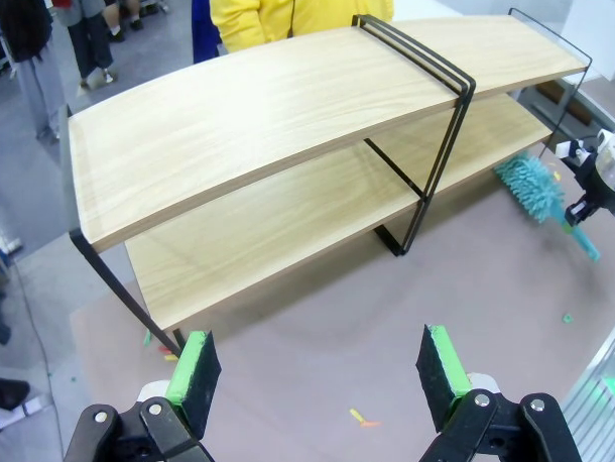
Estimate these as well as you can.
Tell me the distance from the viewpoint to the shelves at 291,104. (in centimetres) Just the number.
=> 35.5
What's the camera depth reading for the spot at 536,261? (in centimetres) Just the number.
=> 64.7
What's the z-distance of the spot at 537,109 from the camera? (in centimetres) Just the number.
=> 204.2
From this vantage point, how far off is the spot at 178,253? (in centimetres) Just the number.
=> 46.8
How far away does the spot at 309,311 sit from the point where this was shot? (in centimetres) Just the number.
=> 58.9
